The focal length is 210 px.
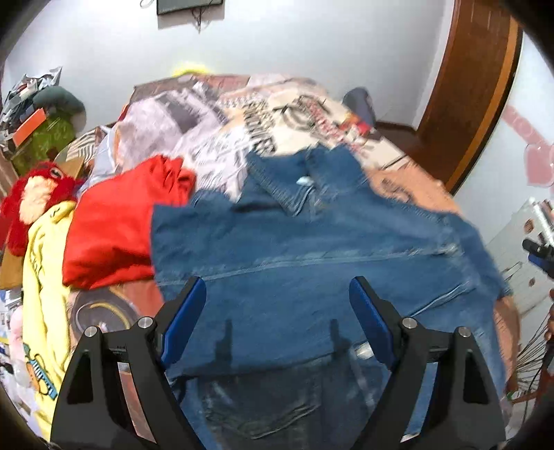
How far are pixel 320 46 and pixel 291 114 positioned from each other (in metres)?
1.135

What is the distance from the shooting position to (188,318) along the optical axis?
3.31 inches

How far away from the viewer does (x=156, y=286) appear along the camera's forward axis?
254mm

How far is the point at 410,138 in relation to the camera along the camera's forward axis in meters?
1.734

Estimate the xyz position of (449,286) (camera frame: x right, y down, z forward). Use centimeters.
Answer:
(23.5, 8.6, 20.8)

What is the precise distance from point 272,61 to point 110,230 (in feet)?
4.676

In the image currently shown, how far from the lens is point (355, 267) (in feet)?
0.747

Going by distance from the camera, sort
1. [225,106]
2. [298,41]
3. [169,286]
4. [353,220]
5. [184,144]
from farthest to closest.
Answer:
[298,41]
[225,106]
[184,144]
[353,220]
[169,286]

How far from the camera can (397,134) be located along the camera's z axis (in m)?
1.743

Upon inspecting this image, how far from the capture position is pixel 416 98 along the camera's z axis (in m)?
1.507

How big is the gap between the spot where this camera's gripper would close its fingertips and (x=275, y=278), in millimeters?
78

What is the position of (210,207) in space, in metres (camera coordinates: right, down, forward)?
(-0.080, -0.019, 0.246)

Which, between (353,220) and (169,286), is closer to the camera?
(169,286)

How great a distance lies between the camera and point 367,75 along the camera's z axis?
129.7 cm

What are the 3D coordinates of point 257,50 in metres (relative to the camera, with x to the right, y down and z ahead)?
(-0.126, -1.124, 1.031)

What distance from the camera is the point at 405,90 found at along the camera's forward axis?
4.686 ft

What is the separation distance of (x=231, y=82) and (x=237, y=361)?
29.36 inches

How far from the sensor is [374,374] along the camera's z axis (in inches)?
5.26

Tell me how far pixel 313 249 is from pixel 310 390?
0.152m

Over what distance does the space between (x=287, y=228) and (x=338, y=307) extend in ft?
0.375

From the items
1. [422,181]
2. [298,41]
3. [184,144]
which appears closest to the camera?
[422,181]

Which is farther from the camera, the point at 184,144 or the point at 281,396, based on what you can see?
the point at 184,144

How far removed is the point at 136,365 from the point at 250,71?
1.542m

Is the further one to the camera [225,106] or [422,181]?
[225,106]

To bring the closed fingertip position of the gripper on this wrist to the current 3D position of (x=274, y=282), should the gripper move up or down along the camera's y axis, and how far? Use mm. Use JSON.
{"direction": "down", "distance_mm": 23}

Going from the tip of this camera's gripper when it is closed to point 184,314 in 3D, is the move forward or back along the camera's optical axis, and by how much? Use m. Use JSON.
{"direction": "back", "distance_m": 0.050}

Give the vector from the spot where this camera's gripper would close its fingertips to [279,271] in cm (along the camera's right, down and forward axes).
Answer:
(0.3, 1.4, 8.2)
